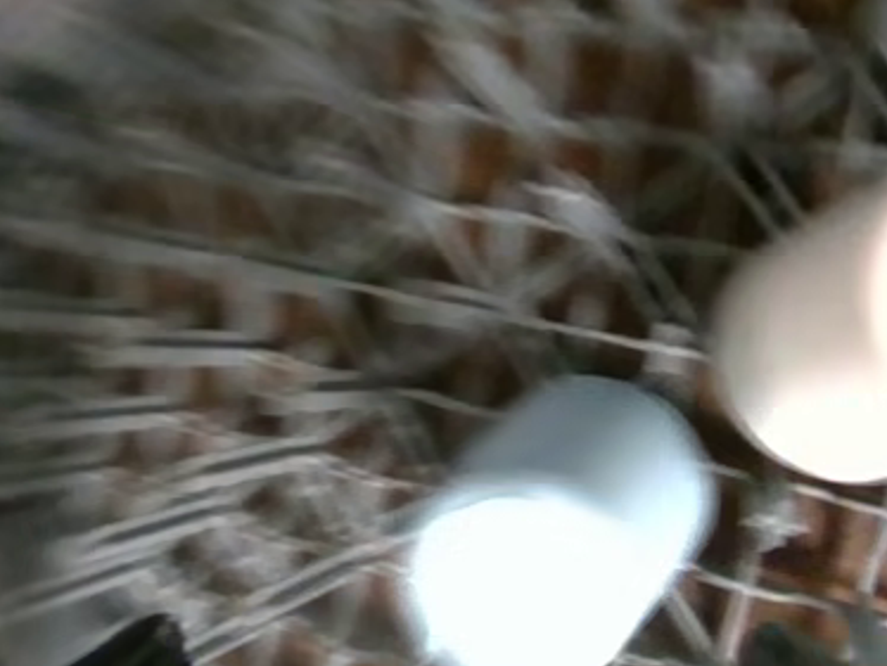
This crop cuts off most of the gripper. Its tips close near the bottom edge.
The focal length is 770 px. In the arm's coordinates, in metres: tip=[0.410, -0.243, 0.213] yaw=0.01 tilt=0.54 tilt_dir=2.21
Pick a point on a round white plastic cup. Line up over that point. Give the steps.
Round white plastic cup: at (568, 522)
Where the gripper would land: (592, 529)
Offset right in the picture ≈ -0.006 m
Offset up in the picture ≈ 0.001 m
Picture right, in the arm's axes = (cos(yaw), sin(yaw)) = (cos(0.01), sin(0.01)) = (1.000, 0.010)
Picture up, in the arm's axes = (-sin(yaw), cos(yaw)) = (-0.010, 1.000)
Move = offset right × picture right + offset up × picture up = -0.006 × (1.000, 0.010) + 0.001 × (-0.010, 1.000) = (-0.006, 0.001) m
Target = tip + move = (0.410, -0.243) + (-0.006, 0.001) = (0.404, -0.242) m
Length of the move = √((-0.006)² + 0.001²) = 0.006 m
Lined up already (within 0.02 m)? 0.006 < 0.02, so yes
